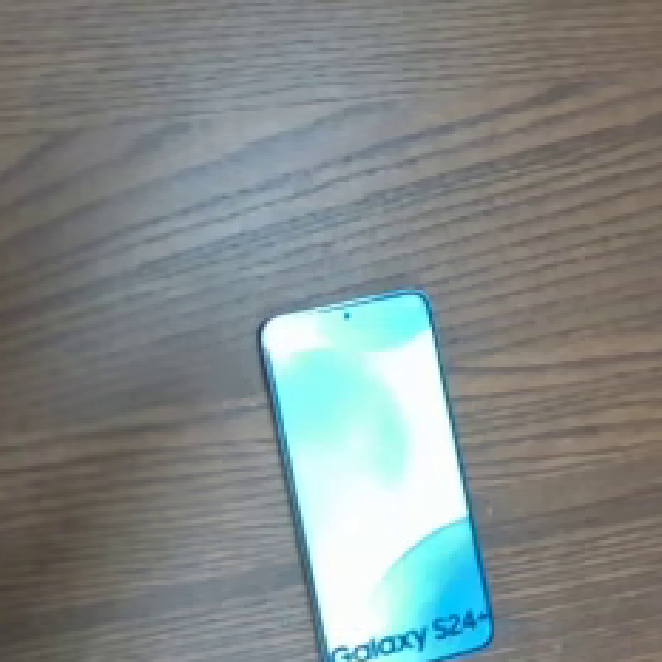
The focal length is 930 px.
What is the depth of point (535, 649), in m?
0.409
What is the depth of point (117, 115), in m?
0.390
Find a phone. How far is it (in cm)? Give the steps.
Pixel: (379, 492)
Edge pixels: (294, 505), (462, 472)
Apparent size = √((462 - 294)² + (505 - 472)²) = 171 px
True size ≈ 7.4 cm
Distance = focal length × true size / apparent size = 930 × 7.4 / 171 = 40.2 cm
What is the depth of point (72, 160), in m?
0.385
